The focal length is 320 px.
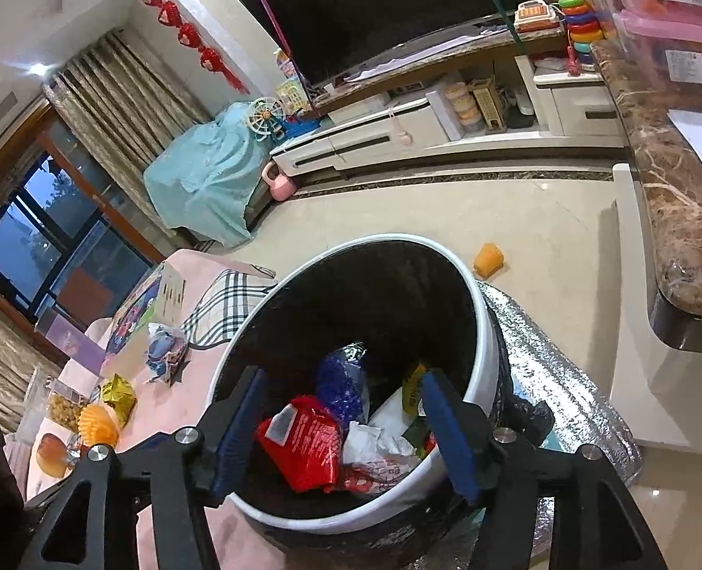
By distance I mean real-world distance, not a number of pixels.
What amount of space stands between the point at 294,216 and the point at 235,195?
418mm

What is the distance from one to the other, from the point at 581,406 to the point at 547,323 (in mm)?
334

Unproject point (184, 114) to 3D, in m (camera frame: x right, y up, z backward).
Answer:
(-1.465, 1.529, -2.294)

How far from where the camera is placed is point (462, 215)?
1005mm

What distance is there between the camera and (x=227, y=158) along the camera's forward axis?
5.807 feet

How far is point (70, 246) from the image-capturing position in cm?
280.3

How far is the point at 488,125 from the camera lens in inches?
39.58

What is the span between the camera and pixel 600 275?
0.584 m

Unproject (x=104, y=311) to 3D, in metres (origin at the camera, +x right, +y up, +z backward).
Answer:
(-3.018, -0.313, -3.087)

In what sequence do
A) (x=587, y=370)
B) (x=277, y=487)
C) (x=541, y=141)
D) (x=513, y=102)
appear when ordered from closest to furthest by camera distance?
(x=277, y=487) < (x=587, y=370) < (x=541, y=141) < (x=513, y=102)

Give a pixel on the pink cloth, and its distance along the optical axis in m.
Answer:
[166,401], 0.312 m

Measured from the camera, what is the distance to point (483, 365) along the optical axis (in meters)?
0.123

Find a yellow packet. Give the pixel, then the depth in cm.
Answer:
(119, 396), 32.8 cm

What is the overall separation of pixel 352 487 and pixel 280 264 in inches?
53.39

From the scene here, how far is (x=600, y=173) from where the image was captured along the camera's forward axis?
0.740 meters

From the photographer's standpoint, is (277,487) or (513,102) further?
(513,102)

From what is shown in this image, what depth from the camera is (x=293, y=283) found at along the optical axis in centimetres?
26.5

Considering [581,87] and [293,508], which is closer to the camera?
[293,508]

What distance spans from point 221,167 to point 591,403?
6.596 ft
